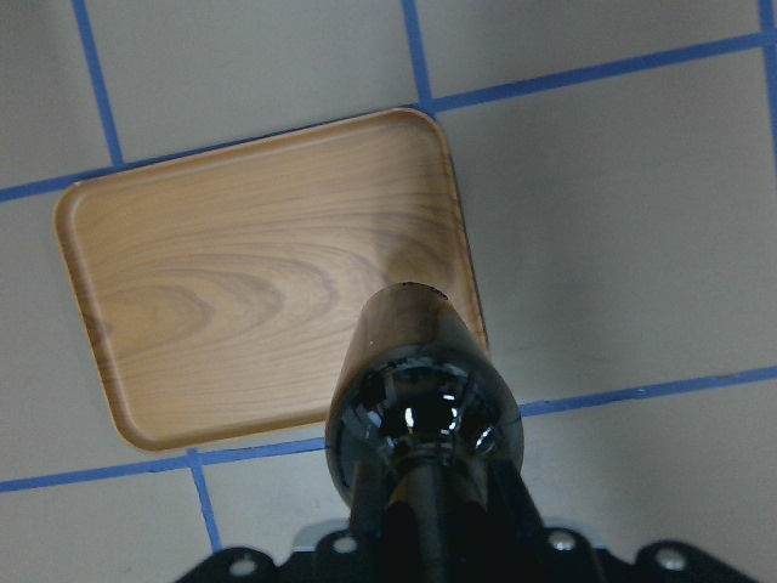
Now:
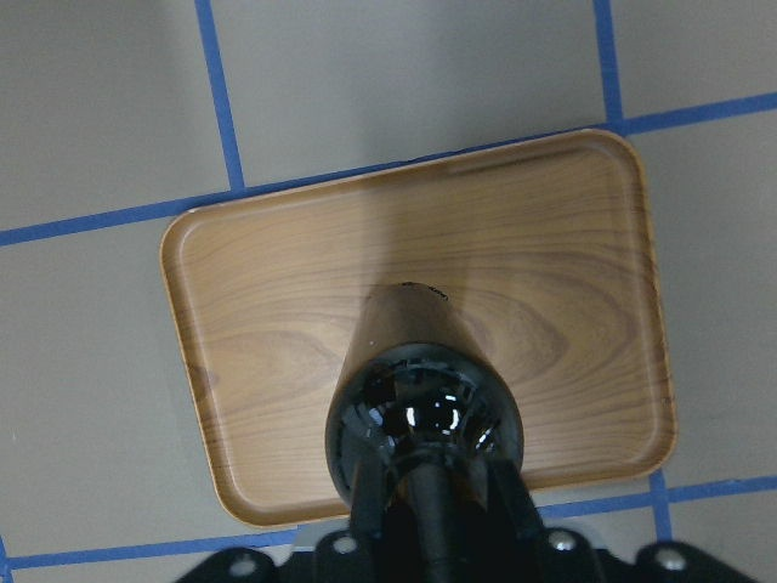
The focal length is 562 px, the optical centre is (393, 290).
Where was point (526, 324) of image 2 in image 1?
[363, 273]
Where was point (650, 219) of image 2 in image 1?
[457, 182]
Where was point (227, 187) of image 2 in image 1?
[109, 163]
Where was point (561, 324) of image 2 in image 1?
[392, 273]
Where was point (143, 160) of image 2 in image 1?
[39, 143]
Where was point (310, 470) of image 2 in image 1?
[192, 403]
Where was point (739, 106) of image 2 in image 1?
[526, 87]
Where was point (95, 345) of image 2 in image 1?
[6, 302]
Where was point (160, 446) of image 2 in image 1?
[66, 387]
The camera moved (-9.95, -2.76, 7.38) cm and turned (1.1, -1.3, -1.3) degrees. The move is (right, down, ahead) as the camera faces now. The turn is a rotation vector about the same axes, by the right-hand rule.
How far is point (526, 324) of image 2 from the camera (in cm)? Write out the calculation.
Same point in image 1: (363, 273)
Lens distortion: small
Without the rotation = (363, 273) rotated by (-1.1, 1.3, 1.3) degrees = (376, 283)
Shift in x = 376 - 526 = -150 px
Pixels from centre = 376 - 393 = -17 px
Depth = (focal length * move right - pixels from centre * move ahead) / shift = (562 * (-9.95) - (-17) * 7.38) / (-150) = (-5591.9 - (-125.46)) / (-150) = -5466.44 / (-150) = 36.4 cm
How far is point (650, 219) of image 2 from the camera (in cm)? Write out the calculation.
Same point in image 1: (457, 182)
Lens distortion: small
Without the rotation = (457, 182) rotated by (-1.1, 1.3, 1.3) degrees = (472, 194)
Shift in x = 472 - 650 = -178 px
Pixels from centre = 472 - 393 = 79 px
Depth = (focal length * move right - pixels from centre * move ahead) / shift = (562 * (-9.95) - 79 * 7.38) / (-178) = (-5591.9 - 583.02) / (-178) = -6174.92 / (-178) = 34.7 cm
